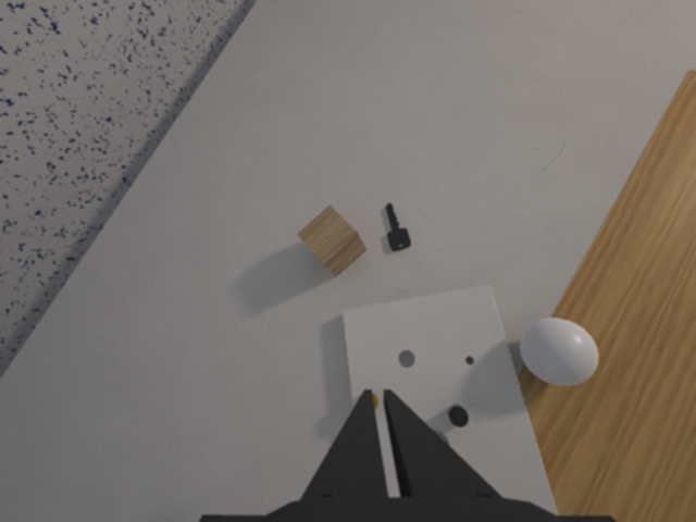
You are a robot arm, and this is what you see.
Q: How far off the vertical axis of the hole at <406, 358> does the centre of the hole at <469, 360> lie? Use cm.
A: 4
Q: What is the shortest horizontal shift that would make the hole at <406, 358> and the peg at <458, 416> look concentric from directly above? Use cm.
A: 5
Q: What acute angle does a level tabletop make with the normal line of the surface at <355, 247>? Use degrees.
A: 0
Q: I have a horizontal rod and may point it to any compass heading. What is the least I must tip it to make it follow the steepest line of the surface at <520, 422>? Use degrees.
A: 0
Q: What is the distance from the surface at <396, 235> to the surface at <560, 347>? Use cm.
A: 14
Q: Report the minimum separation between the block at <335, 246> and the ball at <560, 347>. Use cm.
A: 13
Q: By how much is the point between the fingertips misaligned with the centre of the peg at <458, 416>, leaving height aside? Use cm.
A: 4
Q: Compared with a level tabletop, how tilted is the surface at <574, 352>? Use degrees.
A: 9
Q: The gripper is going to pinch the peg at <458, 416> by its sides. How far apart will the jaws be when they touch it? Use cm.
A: 1
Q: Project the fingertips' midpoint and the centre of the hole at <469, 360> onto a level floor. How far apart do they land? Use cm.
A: 6
